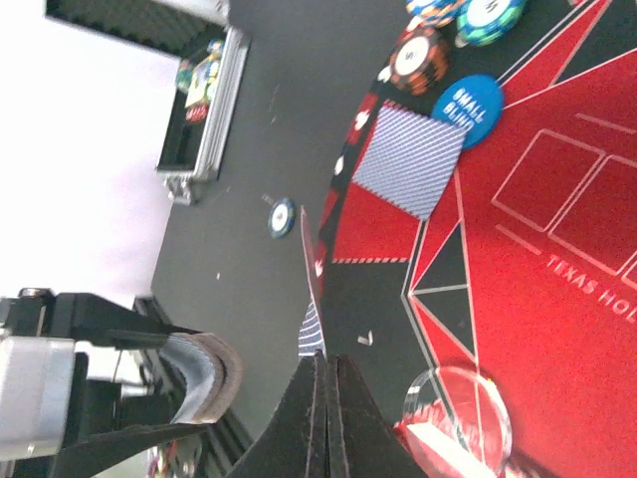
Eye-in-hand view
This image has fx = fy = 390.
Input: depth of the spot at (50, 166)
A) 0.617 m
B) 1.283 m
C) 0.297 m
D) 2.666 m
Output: A
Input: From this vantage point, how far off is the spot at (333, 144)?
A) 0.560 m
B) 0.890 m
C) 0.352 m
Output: C
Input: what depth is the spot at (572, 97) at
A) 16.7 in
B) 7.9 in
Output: B
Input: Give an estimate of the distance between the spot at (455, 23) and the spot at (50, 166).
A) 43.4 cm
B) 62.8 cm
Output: B
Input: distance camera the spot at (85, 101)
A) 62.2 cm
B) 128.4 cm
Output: A
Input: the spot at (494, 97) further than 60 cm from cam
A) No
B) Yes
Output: A
